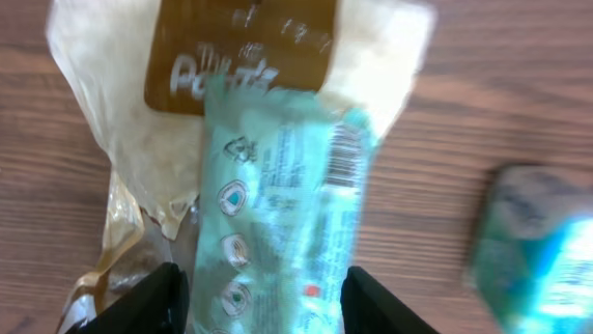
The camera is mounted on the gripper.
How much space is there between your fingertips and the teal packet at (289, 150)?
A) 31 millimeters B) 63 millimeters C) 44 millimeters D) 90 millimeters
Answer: C
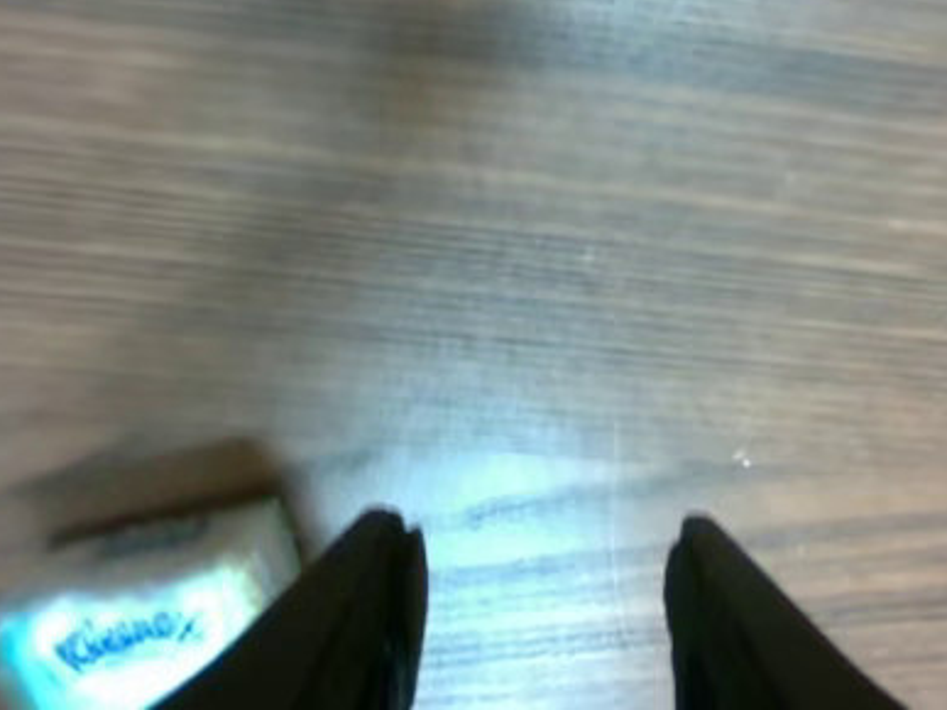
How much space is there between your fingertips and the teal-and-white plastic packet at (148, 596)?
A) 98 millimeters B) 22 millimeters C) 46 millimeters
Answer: A
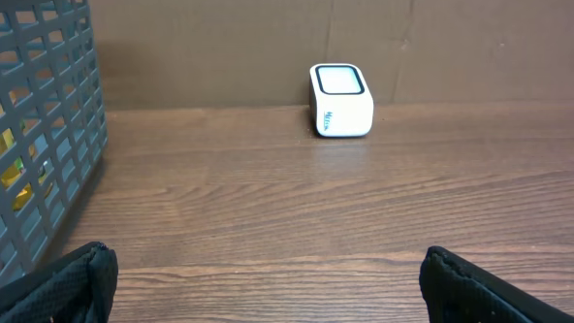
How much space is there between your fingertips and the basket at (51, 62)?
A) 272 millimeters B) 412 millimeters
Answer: A
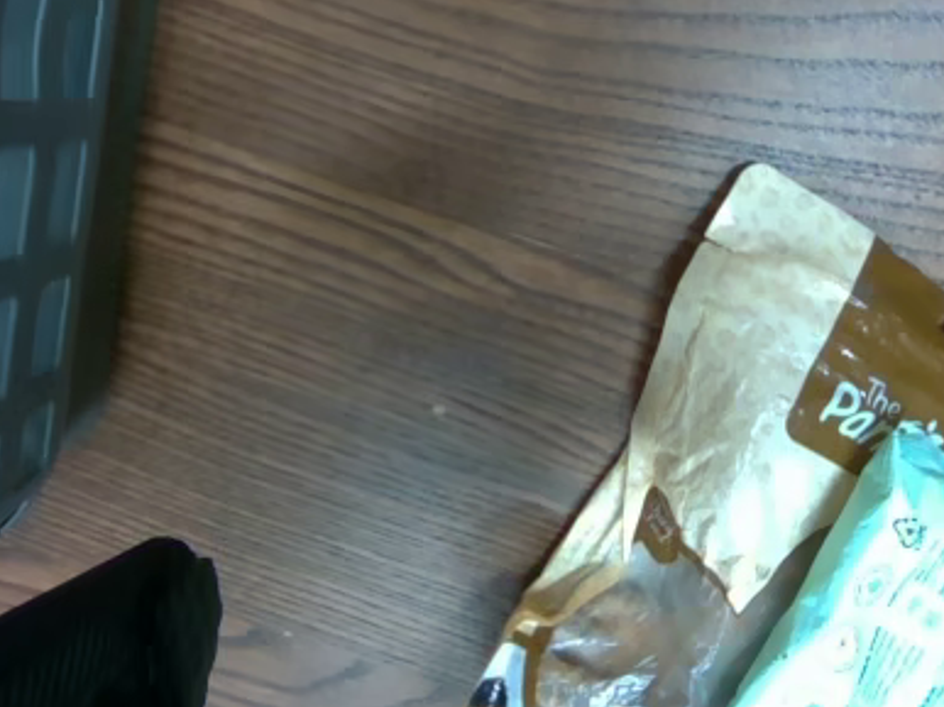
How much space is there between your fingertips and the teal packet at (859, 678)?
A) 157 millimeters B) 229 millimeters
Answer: A
